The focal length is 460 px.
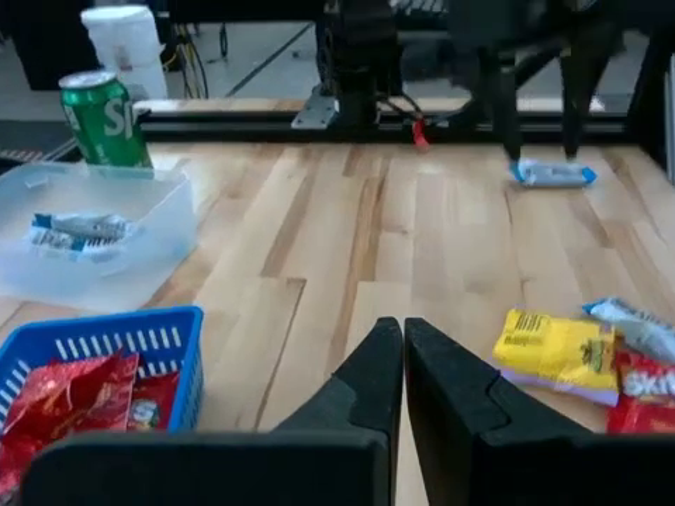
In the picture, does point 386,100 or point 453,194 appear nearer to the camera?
point 453,194

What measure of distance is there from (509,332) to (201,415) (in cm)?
20.6

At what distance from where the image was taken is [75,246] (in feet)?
1.366

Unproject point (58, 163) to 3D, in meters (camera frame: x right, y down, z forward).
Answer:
(-0.271, -0.087, 0.455)

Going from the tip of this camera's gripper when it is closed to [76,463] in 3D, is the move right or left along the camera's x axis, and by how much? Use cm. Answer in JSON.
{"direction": "left", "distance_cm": 3.6}

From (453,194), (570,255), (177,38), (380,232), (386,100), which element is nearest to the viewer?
(570,255)

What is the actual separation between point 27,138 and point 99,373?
3629 millimetres

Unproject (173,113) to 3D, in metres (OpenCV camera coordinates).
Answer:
(-0.247, -0.212, 0.702)

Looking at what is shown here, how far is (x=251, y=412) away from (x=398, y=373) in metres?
0.233

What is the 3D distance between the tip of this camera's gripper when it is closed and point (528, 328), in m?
0.222

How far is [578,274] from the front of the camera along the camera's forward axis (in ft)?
1.194

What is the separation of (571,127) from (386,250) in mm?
179

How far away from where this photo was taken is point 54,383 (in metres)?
0.245

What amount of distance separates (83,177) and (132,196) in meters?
0.054

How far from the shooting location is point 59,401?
0.734 ft

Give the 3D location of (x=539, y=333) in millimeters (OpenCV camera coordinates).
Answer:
(133, 53, 291)

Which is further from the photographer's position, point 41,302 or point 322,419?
point 41,302

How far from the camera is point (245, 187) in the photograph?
0.528 m

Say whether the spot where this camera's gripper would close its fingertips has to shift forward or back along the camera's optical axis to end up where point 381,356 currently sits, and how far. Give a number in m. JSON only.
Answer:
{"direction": "back", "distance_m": 0.027}

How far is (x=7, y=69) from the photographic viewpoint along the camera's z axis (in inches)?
181.28

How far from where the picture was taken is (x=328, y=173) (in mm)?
544

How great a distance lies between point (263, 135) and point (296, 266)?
0.952ft

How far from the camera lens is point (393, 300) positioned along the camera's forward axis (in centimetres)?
35.7

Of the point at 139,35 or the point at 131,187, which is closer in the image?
the point at 131,187

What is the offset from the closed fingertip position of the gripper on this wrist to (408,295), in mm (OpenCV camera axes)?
(41, 14, 252)

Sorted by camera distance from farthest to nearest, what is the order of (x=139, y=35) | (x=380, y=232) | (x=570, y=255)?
1. (x=139, y=35)
2. (x=380, y=232)
3. (x=570, y=255)

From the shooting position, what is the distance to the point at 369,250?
0.412 metres
